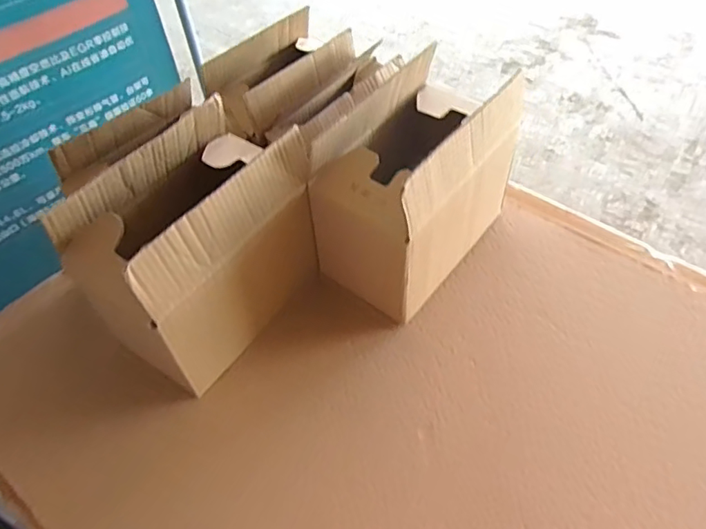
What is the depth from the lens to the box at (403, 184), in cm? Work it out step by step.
Edges: (521, 74), (339, 284)
Real size across the line of sight ≈ 32.5 cm
Size in the image = sqrt((521 - 339)^2 + (284 - 74)^2) = 278 px
Focal length ≈ 530 px
Distance = focal length * real size / size in the image = 530 * 32.5 / 278 = 62.0 cm
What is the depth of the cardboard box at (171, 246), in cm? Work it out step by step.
Edges: (91, 305), (303, 135)
Real size across the line of sight ≈ 29.7 cm
Size in the image = sqrt((303 - 91)^2 + (305 - 135)^2) = 272 px
Distance = focal length * real size / size in the image = 530 * 29.7 / 272 = 57.9 cm
